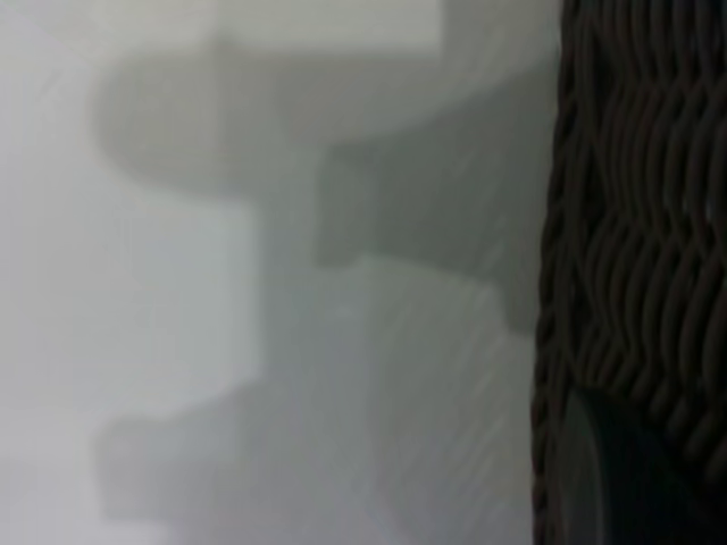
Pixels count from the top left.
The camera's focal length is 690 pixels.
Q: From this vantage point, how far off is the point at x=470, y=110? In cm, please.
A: 16.3
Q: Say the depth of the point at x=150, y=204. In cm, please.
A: 16.0
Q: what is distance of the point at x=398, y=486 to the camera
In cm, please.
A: 17.8
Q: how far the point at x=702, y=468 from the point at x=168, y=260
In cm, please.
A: 11.7
